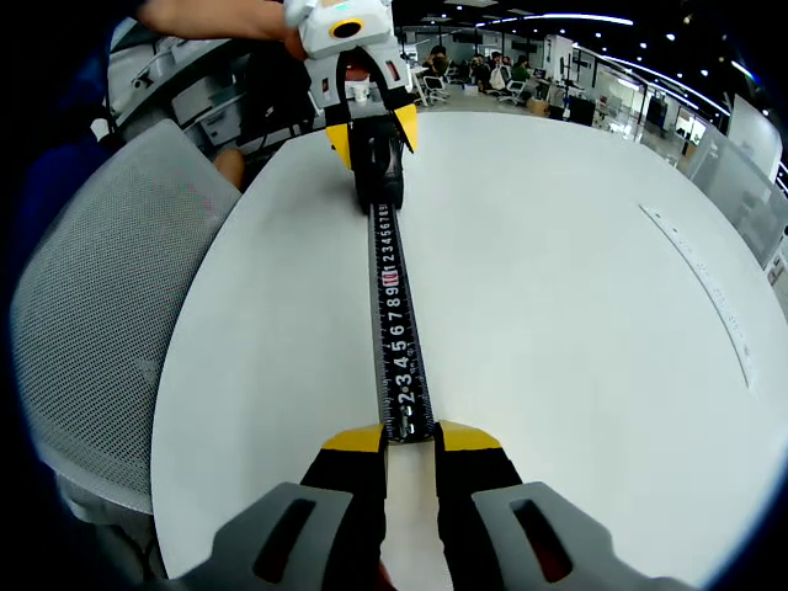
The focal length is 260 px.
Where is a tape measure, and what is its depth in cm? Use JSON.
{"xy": [403, 394], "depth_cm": 11.9}
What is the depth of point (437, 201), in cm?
24.6
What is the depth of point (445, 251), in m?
0.202
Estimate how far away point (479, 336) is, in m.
0.156
